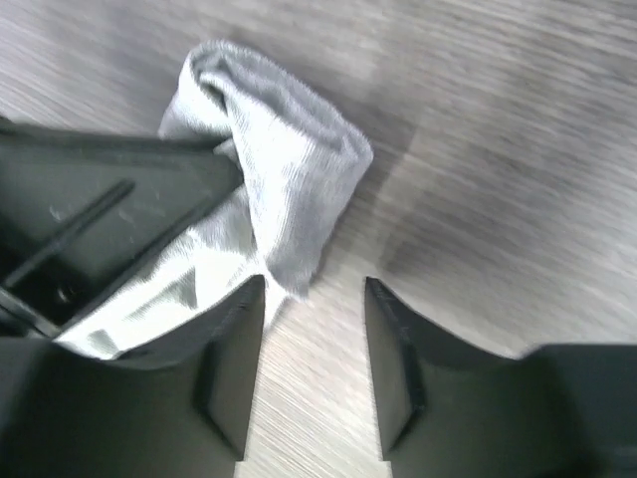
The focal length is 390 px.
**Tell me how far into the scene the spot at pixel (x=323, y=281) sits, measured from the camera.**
It's 17 centimetres away.

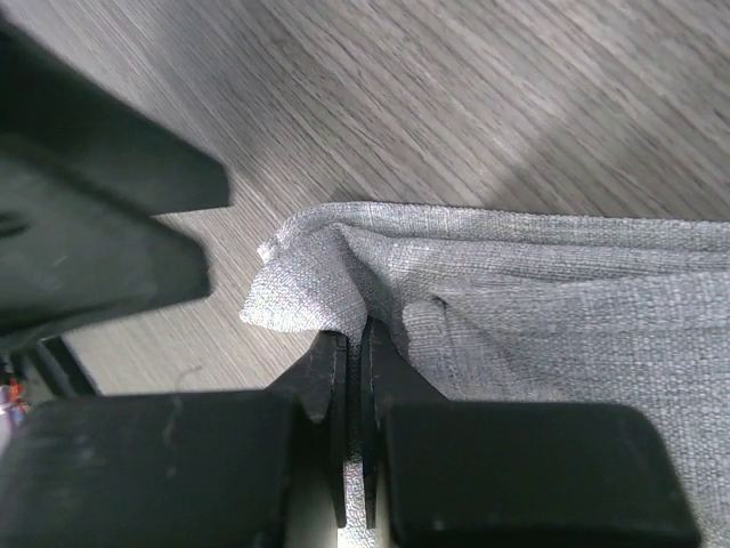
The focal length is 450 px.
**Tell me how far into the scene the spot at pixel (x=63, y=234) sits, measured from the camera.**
It's 9 centimetres away.

